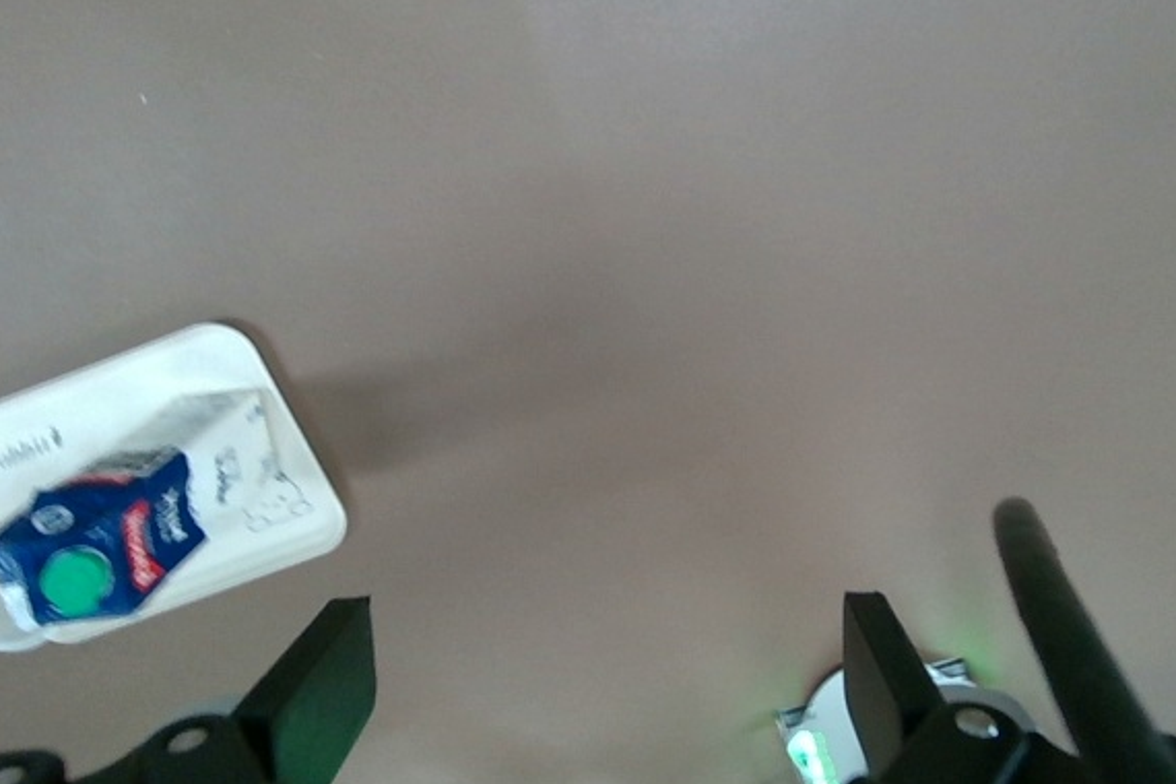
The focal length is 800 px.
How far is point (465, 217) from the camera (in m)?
0.62
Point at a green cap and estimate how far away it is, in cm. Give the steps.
Position in the image: (75, 580)
Endpoints: (57, 609), (94, 550)
Size in the image = sqrt((94 - 57)^2 + (609 - 550)^2) = 70 px
True size ≈ 3.9 cm
Depth = focal length * true size / size in the image = 800 * 3.9 / 70 = 44.6 cm
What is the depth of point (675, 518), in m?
0.71
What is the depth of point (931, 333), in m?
0.66
